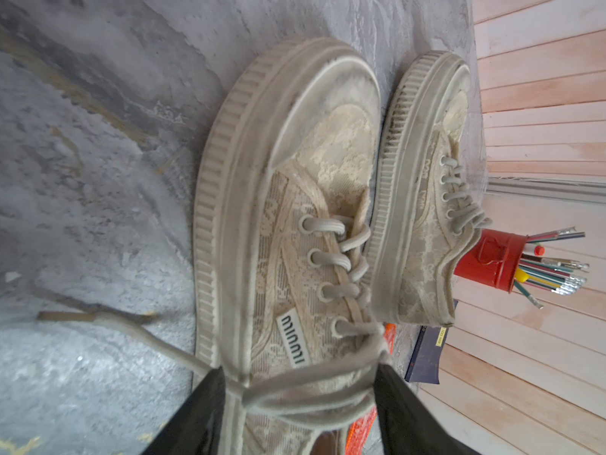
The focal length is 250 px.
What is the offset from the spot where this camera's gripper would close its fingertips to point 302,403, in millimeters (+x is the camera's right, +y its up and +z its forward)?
(1, -13, 6)

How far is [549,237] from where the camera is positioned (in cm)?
38.8

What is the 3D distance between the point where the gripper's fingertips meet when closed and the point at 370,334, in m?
0.04

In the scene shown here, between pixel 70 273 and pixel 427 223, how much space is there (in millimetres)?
241

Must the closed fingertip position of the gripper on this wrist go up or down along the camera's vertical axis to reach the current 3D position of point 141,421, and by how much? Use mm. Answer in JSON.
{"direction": "down", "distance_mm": 43}

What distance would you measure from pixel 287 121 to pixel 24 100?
0.09 metres

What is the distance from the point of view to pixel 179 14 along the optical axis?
108 mm

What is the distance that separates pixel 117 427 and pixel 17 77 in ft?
0.47

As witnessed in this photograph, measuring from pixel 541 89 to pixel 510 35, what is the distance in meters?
0.12

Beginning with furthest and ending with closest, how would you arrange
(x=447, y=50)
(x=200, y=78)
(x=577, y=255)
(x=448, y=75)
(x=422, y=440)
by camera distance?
1. (x=577, y=255)
2. (x=447, y=50)
3. (x=448, y=75)
4. (x=200, y=78)
5. (x=422, y=440)

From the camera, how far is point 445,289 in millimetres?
235

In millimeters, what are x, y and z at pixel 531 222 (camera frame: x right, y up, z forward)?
(594, 12, 668)

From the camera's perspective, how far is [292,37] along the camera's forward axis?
15.1 centimetres

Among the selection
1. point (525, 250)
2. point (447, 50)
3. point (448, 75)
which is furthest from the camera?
point (525, 250)

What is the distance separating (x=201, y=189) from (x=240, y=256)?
0.04 meters

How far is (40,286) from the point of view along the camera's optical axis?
93 mm

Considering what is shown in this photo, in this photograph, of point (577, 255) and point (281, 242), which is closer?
point (281, 242)

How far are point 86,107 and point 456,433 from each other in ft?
2.91

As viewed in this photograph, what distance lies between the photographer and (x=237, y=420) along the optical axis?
0.379 feet

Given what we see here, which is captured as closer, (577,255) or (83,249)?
(83,249)

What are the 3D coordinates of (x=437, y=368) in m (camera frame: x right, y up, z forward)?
(0.301, -0.297, 0.569)

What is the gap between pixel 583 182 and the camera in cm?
61.8

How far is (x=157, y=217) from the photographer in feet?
0.39

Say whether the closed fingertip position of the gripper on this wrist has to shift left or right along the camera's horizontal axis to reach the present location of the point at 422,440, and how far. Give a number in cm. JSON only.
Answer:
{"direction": "right", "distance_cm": 3.0}

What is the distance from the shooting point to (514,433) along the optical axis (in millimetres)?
581

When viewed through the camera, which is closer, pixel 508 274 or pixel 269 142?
pixel 269 142

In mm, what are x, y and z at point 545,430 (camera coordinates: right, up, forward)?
(536, -420, 558)
